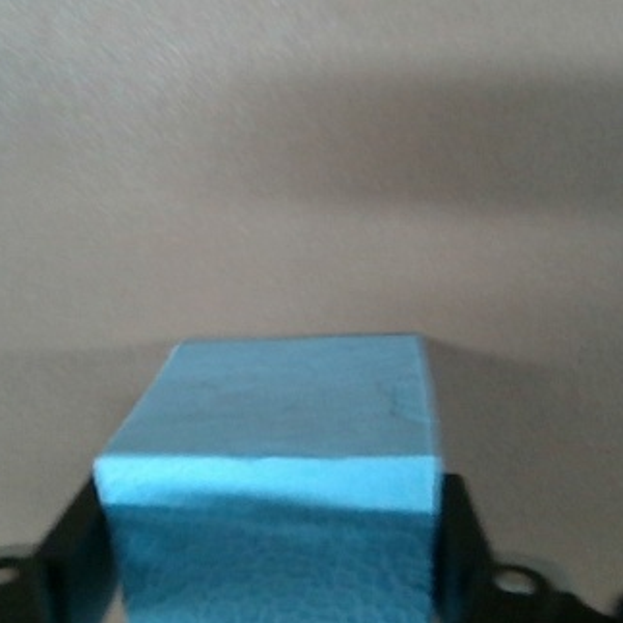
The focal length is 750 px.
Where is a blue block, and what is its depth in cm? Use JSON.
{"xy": [269, 477], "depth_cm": 12.8}
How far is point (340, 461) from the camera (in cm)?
12.6
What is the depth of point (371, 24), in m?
0.161
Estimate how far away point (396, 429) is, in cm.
13.4
